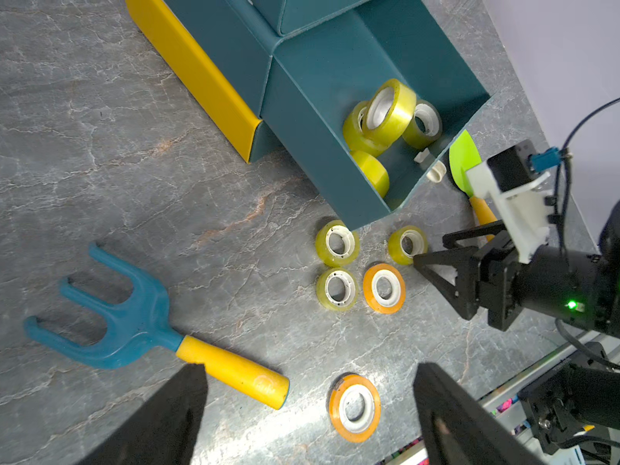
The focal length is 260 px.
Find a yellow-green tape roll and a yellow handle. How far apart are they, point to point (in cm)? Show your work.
Yellow-green tape roll: at (391, 107), depth ~ 21.0 cm
Yellow handle: at (254, 380), depth ~ 22.5 cm
Difference in the image plane ~ 24.1 cm
Depth difference = 22.5 - 21.0 = 1.5 cm
Distance = sqrt(difference in the image plane**2 + depth difference**2) = sqrt(24.1**2 + 1.5**2) = 24.1 cm
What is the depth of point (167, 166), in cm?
26.9
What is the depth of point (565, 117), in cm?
55.0
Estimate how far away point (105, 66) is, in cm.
27.5
